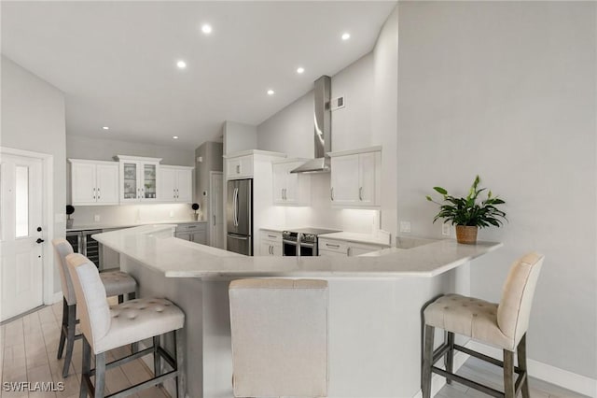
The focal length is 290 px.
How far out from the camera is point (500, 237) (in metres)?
2.60

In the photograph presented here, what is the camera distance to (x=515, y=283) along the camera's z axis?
166 cm

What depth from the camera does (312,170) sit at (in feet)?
14.8

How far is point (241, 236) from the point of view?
17.6ft

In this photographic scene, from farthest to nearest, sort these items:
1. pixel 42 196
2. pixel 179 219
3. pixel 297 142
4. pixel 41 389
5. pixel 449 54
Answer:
pixel 179 219 → pixel 297 142 → pixel 42 196 → pixel 449 54 → pixel 41 389

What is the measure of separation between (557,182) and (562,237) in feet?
1.43

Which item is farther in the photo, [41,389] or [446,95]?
[446,95]

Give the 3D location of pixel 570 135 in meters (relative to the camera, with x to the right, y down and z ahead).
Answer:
(2.10, -0.49, 2.26)

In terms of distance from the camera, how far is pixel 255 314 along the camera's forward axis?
1336 mm

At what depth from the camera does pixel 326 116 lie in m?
4.74

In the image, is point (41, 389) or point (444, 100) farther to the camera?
point (444, 100)

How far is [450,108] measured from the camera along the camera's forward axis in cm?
286

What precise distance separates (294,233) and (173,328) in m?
2.93

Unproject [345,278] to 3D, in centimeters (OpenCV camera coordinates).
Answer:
(27, 46, 169)

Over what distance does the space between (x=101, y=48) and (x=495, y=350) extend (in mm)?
5195

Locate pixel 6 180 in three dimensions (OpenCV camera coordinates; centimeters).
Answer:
(-346, -22, 348)

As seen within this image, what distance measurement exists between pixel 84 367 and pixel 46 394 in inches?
29.9

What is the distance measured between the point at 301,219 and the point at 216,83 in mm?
2684

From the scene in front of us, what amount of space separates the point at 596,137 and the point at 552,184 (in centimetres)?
42

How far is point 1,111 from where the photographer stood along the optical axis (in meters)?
3.31

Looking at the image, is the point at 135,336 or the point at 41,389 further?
the point at 41,389

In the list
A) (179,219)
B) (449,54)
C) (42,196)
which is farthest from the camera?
(179,219)

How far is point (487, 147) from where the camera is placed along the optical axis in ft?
8.67
